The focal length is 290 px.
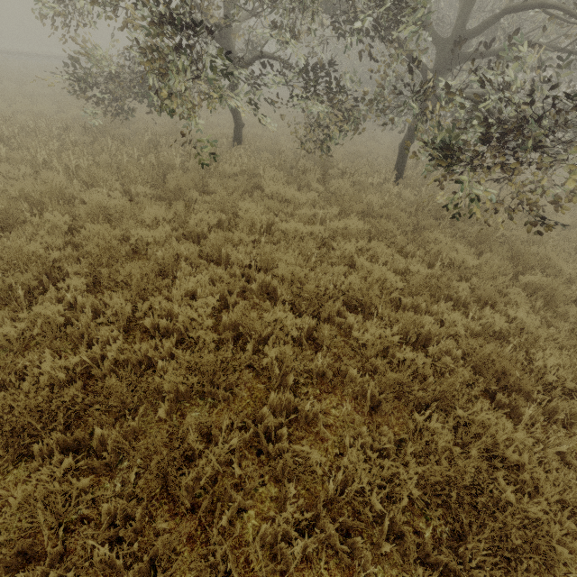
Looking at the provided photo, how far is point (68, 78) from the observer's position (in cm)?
852

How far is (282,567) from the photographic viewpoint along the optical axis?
230cm

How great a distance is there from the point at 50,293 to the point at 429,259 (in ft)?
22.3

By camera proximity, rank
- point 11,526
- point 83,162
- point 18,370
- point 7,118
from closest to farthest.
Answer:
point 11,526 < point 18,370 < point 83,162 < point 7,118

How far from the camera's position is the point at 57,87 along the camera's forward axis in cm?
1723

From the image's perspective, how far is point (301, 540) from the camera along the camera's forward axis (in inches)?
92.0

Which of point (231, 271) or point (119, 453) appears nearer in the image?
point (119, 453)

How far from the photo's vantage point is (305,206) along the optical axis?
7613 mm

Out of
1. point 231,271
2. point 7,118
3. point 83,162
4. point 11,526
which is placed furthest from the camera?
point 7,118

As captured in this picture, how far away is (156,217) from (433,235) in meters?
6.20

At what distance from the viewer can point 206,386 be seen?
11.0ft

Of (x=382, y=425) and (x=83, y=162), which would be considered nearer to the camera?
(x=382, y=425)

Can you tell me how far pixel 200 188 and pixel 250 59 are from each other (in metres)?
4.32

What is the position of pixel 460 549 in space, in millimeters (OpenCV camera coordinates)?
(1328, 2018, 2230)

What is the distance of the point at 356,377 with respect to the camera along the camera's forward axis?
3662 millimetres

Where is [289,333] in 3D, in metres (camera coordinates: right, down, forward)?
(0.02, 0.61, 3.96)

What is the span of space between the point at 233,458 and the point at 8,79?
23.9m

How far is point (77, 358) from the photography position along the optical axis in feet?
10.7

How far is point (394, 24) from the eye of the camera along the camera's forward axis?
7.42 m

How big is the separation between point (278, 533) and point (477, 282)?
5.45 metres

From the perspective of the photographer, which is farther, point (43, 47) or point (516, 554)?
point (43, 47)

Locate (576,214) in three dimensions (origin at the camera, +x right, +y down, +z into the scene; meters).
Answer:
(10.12, -2.61, 10.13)
